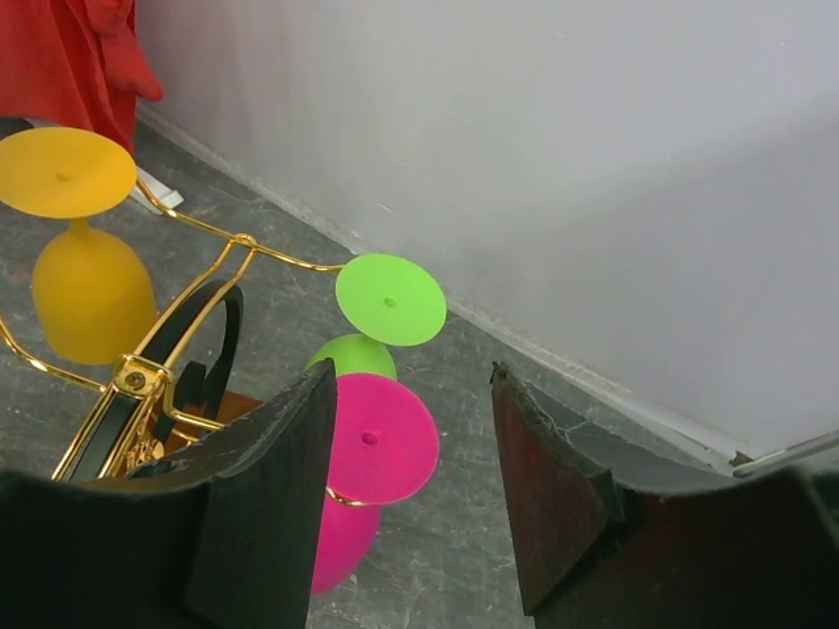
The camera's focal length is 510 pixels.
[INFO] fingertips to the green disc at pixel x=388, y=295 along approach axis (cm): 14.2
